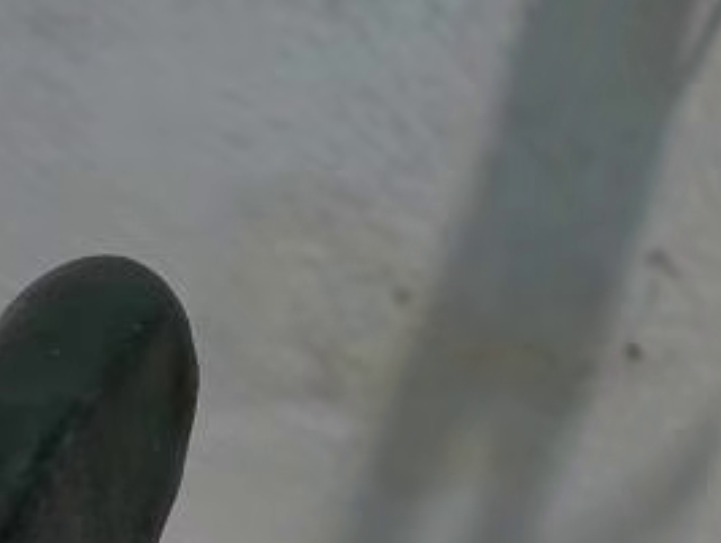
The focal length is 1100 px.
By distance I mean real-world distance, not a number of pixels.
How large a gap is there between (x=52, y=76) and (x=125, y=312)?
140 mm

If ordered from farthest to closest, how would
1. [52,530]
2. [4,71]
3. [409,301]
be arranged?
[409,301] → [4,71] → [52,530]

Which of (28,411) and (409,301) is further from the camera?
(409,301)

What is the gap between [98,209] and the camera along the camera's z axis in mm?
232

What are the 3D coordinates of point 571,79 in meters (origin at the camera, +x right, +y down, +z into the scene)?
(0.047, -0.042, 0.243)

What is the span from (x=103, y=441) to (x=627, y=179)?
196mm

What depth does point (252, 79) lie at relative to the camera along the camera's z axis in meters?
0.23

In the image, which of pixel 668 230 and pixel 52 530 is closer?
pixel 52 530

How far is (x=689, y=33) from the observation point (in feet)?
0.80

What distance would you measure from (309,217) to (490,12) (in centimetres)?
5.9

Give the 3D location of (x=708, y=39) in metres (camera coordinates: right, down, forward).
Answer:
(0.079, -0.052, 0.244)

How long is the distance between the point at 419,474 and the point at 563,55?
0.11m

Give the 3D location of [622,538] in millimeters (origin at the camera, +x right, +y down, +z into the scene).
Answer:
(72, 74, 296)

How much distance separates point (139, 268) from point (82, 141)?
0.13 metres

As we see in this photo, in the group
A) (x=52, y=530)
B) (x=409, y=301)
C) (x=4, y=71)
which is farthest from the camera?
(x=409, y=301)

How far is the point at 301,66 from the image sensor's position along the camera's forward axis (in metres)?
0.23

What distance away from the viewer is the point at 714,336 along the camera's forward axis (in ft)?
0.91

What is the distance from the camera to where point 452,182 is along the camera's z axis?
0.25m

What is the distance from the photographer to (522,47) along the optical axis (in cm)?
23.8

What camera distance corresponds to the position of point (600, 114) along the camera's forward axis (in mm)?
247

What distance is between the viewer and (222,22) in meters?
0.22

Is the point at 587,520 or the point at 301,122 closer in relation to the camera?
the point at 301,122

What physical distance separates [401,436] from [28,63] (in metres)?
0.12
